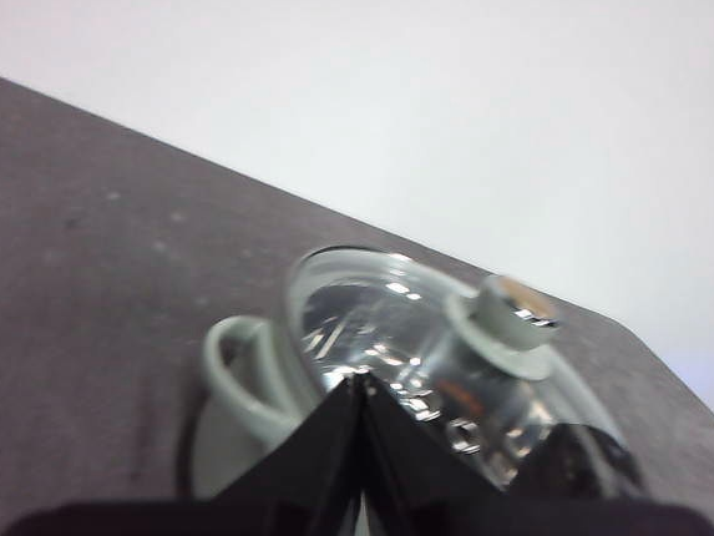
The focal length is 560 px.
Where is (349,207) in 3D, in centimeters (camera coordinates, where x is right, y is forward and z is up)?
(-1.2, 88.9, 9.5)

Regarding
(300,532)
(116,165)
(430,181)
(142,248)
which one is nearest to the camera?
(300,532)

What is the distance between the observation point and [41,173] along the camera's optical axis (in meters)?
0.54

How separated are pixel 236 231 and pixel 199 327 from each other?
19.9cm

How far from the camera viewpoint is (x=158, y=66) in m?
0.70

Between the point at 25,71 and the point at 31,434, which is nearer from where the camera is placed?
the point at 31,434

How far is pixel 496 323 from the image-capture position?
0.981 feet

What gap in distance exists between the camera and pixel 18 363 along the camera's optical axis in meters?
0.35

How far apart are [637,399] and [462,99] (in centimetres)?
53.0

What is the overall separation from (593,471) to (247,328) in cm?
23.5

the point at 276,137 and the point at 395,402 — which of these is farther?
the point at 276,137

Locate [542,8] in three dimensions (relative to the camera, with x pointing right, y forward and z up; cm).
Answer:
(25.4, 78.2, 35.5)

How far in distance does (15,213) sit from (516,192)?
74.0 cm

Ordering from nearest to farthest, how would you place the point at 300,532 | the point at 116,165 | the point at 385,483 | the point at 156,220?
the point at 300,532
the point at 385,483
the point at 156,220
the point at 116,165

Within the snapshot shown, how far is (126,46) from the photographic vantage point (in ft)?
2.23

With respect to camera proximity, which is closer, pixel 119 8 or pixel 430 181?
pixel 119 8

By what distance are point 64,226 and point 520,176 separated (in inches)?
27.51

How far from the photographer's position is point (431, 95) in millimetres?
818

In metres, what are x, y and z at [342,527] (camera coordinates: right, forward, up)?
(-0.003, 0.097, -0.045)

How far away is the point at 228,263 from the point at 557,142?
0.60 m

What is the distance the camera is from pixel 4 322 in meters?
0.37

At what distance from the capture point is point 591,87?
87.0 centimetres

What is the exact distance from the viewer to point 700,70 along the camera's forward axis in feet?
2.92
